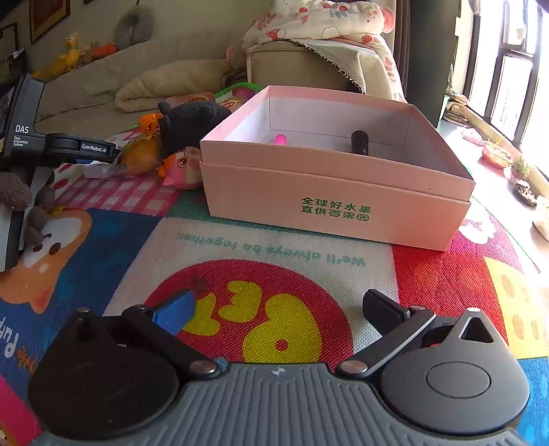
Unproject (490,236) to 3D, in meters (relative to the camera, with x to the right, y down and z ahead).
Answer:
(0.221, 0.005, 0.198)

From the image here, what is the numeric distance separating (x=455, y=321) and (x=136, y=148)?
315mm

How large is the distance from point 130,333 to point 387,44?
2.777 ft

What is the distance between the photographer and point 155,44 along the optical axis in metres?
0.880

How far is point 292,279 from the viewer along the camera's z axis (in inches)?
6.47

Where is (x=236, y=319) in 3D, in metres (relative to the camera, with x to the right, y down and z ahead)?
(-0.025, 0.052, 0.142)

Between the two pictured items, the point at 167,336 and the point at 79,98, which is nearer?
the point at 167,336

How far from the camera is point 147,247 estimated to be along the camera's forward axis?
18.4 centimetres

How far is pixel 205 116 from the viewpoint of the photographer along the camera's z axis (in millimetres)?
225

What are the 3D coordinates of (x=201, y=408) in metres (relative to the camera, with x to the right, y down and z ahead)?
(-0.016, 0.036, 0.042)

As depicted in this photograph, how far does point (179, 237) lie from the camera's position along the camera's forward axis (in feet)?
0.630

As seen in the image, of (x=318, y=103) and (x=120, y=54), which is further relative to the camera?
(x=120, y=54)

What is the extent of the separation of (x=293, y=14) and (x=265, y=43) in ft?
0.337

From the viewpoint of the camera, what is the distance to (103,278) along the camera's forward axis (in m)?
0.160

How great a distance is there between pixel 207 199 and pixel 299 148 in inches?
3.31

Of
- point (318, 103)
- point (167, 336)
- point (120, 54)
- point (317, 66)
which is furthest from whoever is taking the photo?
point (120, 54)

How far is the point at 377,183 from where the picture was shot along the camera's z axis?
0.154 meters

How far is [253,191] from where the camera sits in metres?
0.179

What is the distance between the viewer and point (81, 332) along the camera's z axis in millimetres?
64

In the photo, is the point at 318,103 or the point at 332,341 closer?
the point at 332,341

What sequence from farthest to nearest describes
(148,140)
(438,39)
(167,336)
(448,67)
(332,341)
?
(448,67), (438,39), (148,140), (332,341), (167,336)

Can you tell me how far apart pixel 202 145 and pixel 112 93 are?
1.409m

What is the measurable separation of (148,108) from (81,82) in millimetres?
999
